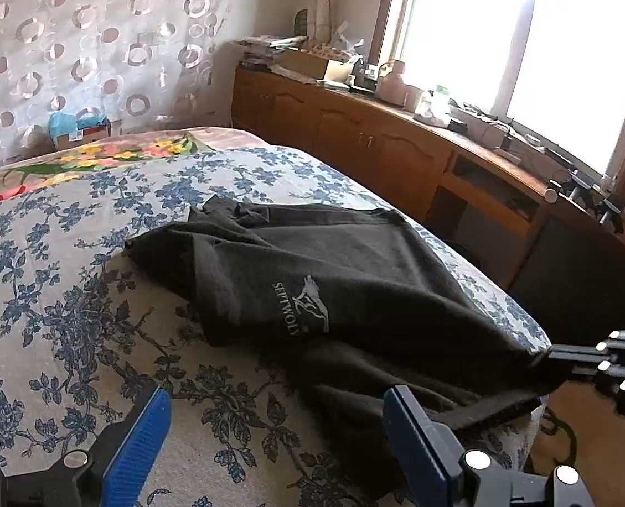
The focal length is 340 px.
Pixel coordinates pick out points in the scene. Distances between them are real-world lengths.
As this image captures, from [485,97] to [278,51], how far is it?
3.743 feet

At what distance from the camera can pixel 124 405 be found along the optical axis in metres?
0.144

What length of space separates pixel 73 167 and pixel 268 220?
96.1 centimetres

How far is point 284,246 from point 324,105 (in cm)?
151.2

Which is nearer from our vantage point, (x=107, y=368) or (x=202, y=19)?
(x=107, y=368)

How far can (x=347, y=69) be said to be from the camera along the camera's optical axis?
167.4cm

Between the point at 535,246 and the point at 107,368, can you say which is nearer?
the point at 107,368

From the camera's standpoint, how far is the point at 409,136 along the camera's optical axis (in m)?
1.334

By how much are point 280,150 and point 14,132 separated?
1.703 metres

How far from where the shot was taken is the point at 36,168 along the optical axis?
84.4cm

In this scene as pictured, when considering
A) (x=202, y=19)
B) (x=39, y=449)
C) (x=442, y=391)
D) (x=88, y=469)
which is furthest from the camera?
(x=202, y=19)

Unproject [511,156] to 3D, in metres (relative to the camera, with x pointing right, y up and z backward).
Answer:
(0.869, 0.453, -1.277)

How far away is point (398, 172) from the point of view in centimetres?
142.2

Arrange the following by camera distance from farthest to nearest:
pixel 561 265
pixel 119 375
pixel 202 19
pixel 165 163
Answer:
pixel 202 19 → pixel 561 265 → pixel 165 163 → pixel 119 375

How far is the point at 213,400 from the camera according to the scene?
0.531 feet

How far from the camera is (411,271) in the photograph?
30.1 centimetres

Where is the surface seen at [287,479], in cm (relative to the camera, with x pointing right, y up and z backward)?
(-1.0, -10.6, -13.6)

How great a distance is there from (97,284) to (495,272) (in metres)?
1.622

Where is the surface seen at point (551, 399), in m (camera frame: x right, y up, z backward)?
(0.477, -0.255, -0.501)

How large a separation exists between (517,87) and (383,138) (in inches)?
30.16

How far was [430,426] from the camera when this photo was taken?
0.081 meters

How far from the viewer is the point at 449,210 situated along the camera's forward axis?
4.771ft

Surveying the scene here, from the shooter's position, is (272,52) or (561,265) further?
(272,52)
